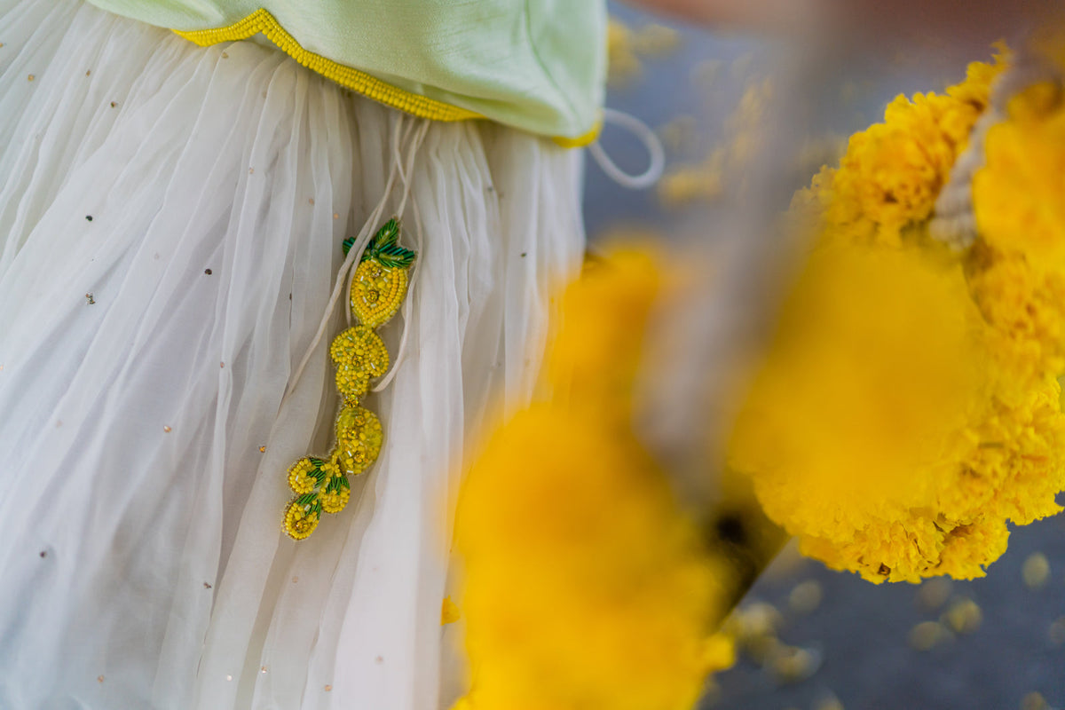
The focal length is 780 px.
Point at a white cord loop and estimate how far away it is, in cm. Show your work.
Location: (366, 235)
Edges: (283, 401), (424, 121)
Size in pixels = sqrt((424 - 283)**2 + (401 - 121)**2) = 313 px
Physical size ~ 13.6 cm
Distance from the camera = focal length * physical size / size in pixels = 780 * 13.6 / 313 = 33.9 cm
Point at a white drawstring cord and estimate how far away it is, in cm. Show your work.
Location: (414, 271)
Edges: (388, 385), (426, 122)
Size in pixels = sqrt((426 - 388)**2 + (385 - 122)**2) = 266 px
Physical size ~ 11.6 cm
Distance from the camera = focal length * physical size / size in pixels = 780 * 11.6 / 266 = 34.0 cm
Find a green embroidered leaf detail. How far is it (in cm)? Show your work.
Location: (384, 246)
Edges: (344, 240), (414, 252)
Size in pixels = sqrt((414 - 344)**2 + (252 - 240)**2) = 71 px
Physical size ~ 3.0 cm
Distance from the camera = focal length * physical size / size in pixels = 780 * 3.0 / 71 = 33.0 cm
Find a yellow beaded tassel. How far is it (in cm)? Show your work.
Location: (353, 383)
Edges: (305, 537), (395, 220)
Size in pixels = sqrt((395 - 305)**2 + (537 - 220)**2) = 330 px
Physical size ~ 13.5 cm
Distance from the camera = focal length * physical size / size in pixels = 780 * 13.5 / 330 = 31.9 cm
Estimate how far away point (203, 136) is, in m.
0.32
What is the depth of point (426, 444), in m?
0.31
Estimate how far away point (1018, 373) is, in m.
0.24
